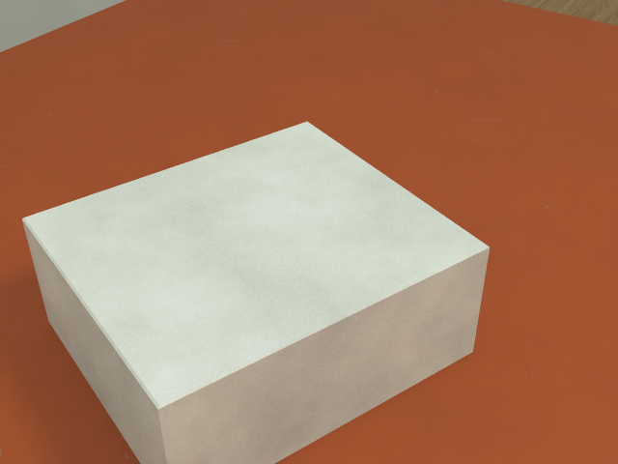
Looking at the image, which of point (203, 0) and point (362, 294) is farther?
point (203, 0)

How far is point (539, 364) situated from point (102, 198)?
7.31 inches

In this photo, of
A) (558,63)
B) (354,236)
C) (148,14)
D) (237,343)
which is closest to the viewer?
(237,343)

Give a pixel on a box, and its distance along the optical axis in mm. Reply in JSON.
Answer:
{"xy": [255, 297], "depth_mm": 273}

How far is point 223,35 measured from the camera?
59.0cm

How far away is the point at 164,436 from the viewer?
0.793ft

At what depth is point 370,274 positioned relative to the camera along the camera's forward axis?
11.12 inches

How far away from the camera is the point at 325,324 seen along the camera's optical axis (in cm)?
26.2

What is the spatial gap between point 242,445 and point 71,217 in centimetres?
11.2

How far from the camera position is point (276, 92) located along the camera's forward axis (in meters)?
0.516

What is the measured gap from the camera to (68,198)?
0.419 metres

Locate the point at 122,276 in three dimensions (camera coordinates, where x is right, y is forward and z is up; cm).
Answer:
(-6.5, 28.2, -1.6)

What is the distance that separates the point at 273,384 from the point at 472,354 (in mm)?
102

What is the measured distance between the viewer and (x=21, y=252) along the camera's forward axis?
15.05 inches

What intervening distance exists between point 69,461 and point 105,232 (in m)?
0.083

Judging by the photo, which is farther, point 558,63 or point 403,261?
point 558,63

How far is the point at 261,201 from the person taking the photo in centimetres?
31.9

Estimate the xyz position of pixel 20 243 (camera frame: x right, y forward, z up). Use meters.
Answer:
(-0.138, 0.388, -0.005)
